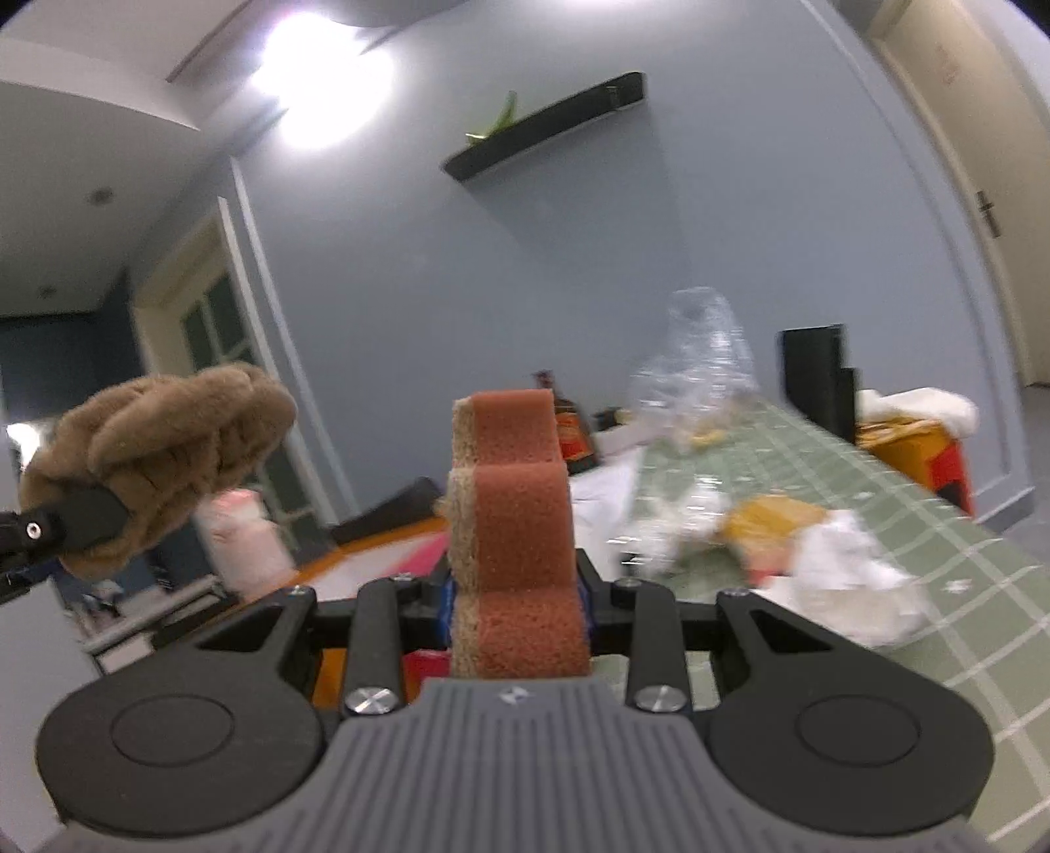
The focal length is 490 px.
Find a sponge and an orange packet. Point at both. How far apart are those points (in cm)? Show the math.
Sponge: at (519, 525), depth ≈ 10.9 cm
Orange packet: at (768, 519), depth ≈ 35.3 cm
Gap in the image plane ≈ 20.5 cm
Depth gap = 35.3 − 10.9 = 24.4 cm
Distance = √(gap in the image plane² + depth gap²) = √(20.5² + 24.4²) = 31.9 cm
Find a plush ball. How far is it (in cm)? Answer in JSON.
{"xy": [165, 452], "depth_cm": 14.4}
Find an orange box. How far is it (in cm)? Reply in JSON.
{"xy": [368, 558], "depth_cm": 59.9}
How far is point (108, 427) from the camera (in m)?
0.126
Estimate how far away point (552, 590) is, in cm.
10.2
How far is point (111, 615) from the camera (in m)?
1.555
